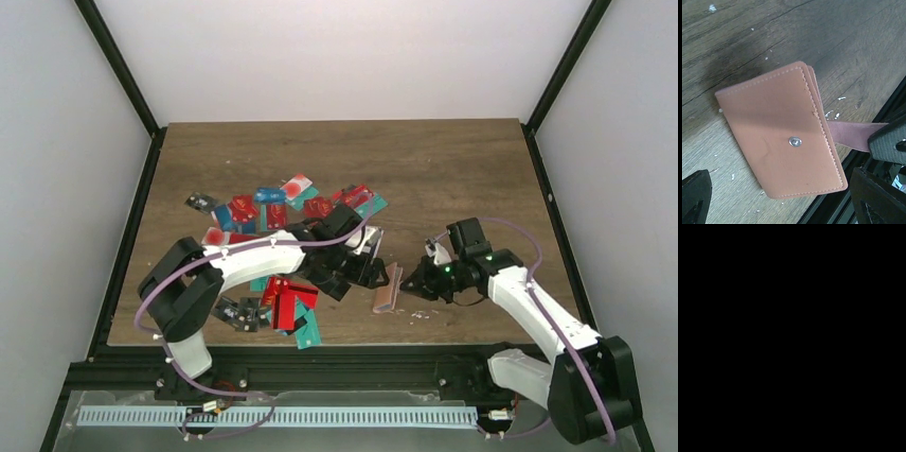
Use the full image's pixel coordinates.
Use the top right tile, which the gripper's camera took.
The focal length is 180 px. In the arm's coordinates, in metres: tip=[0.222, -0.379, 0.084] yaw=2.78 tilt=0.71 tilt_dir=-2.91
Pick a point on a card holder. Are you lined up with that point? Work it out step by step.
Card holder: at (778, 135)
Spot straight below the gripper: (730, 150)
Error right in the image ≈ 0.022 m
Error up in the image ≈ 0.017 m
Image right, in the arm's axes = (cos(yaw), sin(yaw)) = (cos(2.78), sin(2.78)) = (-0.935, 0.354)
Image up, in the arm's axes = (-sin(yaw), cos(yaw)) = (-0.354, -0.935)
Move = error right × image right + error up × image up = 0.022 × (-0.935, 0.354) + 0.017 × (-0.354, -0.935) = (-0.027, -0.008) m
Target = tip + move = (0.222, -0.379) + (-0.027, -0.008) = (0.195, -0.387) m
Length of the move = √((-0.027)² + (-0.008)²) = 0.028 m
Lined up (within 0.02 m)? 0.028 ≥ 0.02, so no
